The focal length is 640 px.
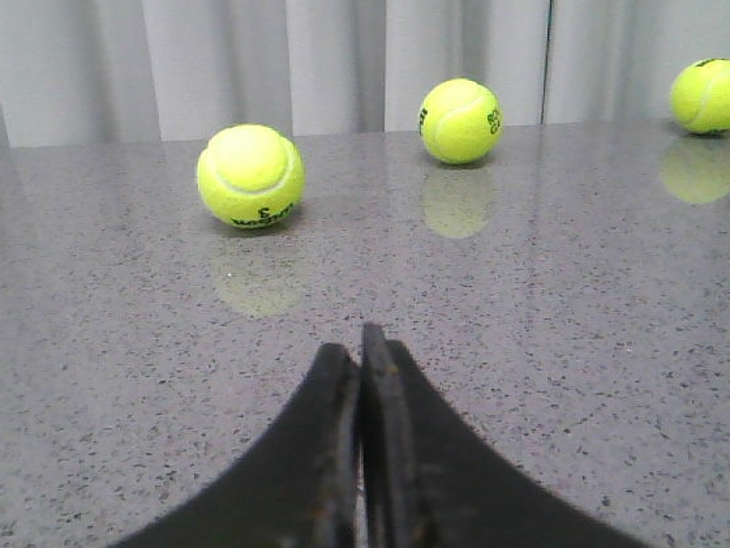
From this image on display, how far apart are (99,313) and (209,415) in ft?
0.401

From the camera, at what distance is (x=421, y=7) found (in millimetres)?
594

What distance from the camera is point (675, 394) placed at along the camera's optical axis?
0.816 feet

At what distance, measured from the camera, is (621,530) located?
0.185 metres

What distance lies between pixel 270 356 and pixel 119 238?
0.201 meters

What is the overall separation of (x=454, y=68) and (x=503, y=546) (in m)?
0.623

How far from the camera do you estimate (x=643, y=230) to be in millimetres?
386

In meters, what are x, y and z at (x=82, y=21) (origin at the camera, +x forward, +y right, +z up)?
(0.619, -0.278, 0.249)

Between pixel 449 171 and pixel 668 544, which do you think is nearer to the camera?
pixel 668 544

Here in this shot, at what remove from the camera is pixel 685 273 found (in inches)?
13.11

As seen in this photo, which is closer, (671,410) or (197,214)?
(671,410)

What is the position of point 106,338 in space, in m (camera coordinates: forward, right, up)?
(0.320, -0.128, -0.032)

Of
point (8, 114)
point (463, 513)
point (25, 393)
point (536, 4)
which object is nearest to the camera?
point (463, 513)

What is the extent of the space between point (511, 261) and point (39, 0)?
1.723 feet

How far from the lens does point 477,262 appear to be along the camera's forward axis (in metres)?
0.362

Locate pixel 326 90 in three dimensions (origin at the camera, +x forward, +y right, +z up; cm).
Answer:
(63.3, -3.9, 18.4)

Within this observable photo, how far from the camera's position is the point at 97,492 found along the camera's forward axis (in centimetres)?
22.6

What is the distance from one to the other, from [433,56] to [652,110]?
23.4 cm

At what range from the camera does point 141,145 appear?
0.665 m

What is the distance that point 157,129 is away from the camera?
659mm

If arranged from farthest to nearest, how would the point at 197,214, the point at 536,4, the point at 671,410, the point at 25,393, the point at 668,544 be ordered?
the point at 536,4 → the point at 197,214 → the point at 25,393 → the point at 671,410 → the point at 668,544

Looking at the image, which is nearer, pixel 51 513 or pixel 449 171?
pixel 51 513

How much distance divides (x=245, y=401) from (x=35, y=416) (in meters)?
0.086
